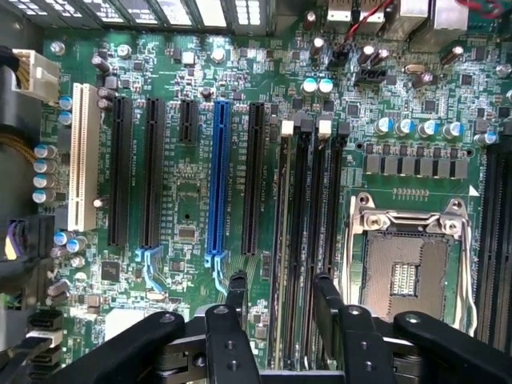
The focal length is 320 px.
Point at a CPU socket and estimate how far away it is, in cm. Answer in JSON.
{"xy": [408, 271], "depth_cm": 18.9}
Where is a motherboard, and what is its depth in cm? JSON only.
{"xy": [184, 184], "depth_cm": 19.4}
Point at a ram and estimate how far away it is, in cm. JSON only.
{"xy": [282, 240], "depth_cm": 19.0}
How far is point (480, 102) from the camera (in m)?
0.186
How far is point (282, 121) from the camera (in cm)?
19.0
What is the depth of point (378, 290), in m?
0.189
